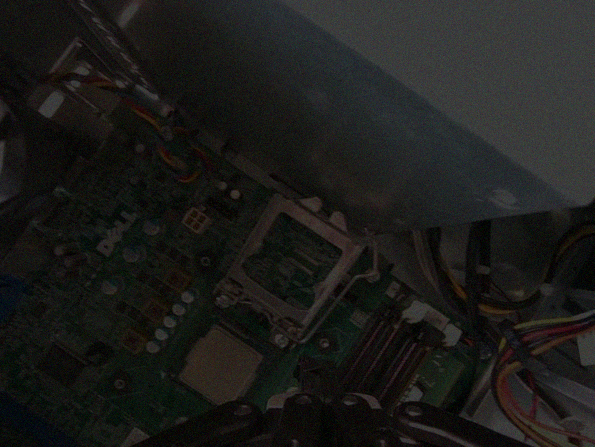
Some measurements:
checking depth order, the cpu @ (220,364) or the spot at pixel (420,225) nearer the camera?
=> spot at pixel (420,225)
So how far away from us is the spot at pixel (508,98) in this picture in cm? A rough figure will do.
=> 6
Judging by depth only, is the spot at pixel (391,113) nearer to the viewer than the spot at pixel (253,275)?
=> Yes
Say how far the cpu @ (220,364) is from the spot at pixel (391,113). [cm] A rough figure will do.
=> 16
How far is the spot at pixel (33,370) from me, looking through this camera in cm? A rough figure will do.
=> 18
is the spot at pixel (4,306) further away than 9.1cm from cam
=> Yes
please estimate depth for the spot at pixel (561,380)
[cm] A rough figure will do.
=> 17
